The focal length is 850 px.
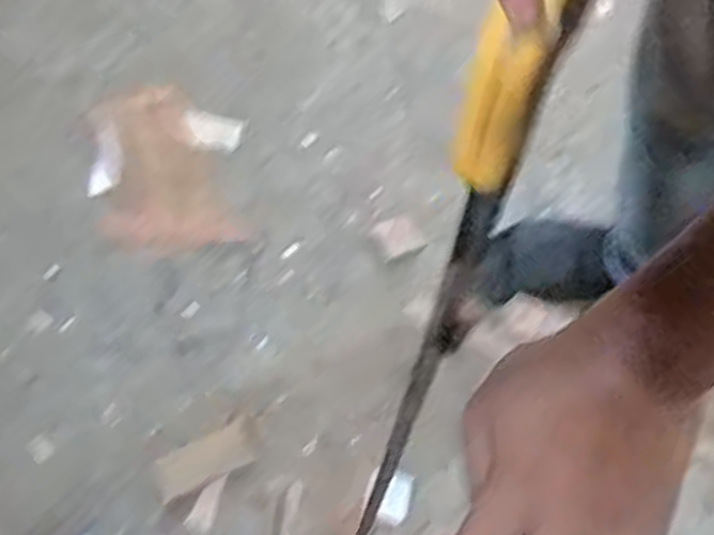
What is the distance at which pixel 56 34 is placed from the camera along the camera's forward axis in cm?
130.2

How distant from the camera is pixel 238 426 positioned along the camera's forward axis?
1096 millimetres

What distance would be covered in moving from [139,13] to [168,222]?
1.181 ft

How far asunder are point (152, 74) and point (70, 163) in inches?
7.17

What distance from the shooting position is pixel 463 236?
1.187 metres

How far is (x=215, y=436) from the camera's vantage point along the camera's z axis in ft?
3.556

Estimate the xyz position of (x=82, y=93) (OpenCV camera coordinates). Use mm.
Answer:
(-403, -257, 1269)

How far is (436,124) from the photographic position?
1243mm

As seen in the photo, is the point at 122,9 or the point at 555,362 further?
the point at 122,9

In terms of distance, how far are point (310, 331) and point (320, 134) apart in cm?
29.6

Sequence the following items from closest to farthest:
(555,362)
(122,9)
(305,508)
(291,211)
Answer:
(555,362) < (305,508) < (291,211) < (122,9)

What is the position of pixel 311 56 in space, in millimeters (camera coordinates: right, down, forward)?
(-68, -317, 1272)

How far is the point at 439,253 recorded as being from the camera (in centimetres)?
117.9

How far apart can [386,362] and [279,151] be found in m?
0.345

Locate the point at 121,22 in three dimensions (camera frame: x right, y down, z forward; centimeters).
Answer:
(-36.0, -37.5, 131.4)

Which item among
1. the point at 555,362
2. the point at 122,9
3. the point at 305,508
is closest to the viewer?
the point at 555,362

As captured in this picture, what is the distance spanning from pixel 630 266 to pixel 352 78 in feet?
1.615

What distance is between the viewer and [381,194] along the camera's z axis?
120.7 cm

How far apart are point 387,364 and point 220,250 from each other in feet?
0.912

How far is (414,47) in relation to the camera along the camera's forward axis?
1276 mm

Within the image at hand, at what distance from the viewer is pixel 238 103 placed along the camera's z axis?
125.2cm

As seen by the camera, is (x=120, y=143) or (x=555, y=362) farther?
(x=120, y=143)

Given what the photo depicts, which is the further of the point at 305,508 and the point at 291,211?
the point at 291,211
